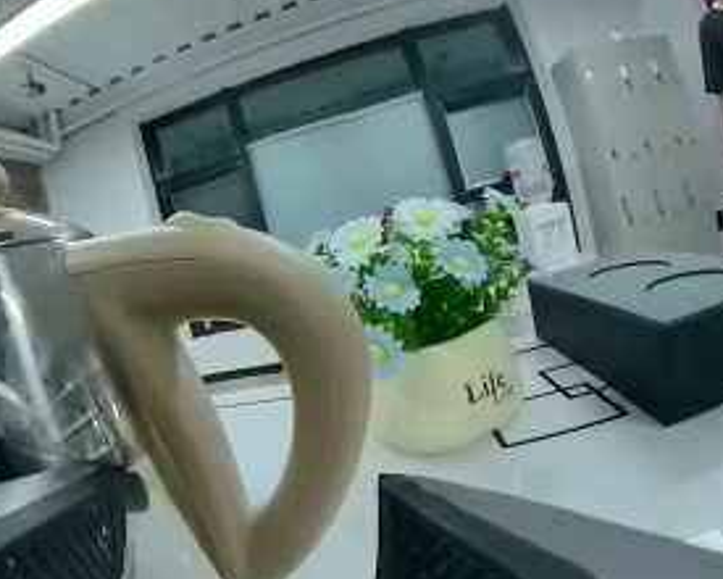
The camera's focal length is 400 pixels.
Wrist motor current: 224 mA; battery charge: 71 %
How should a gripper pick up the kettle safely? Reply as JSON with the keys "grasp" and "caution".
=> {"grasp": "close firmly around the handle", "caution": "keep it upright and avoid the metal body, which may be hot"}
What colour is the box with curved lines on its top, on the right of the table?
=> Black or very dark grey
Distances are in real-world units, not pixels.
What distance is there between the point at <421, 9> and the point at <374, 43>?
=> roughly 0.52 metres
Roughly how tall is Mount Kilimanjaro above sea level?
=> Mount Kilimanjaro is about 5,895 metres tall.
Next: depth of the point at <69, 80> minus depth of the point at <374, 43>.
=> roughly -0.82 metres
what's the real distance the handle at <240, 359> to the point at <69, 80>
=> roughly 2.96 metres
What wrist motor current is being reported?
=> 224 mA
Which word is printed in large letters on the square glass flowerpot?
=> The pot is rounded and opaque, not square glass; it says "Life".
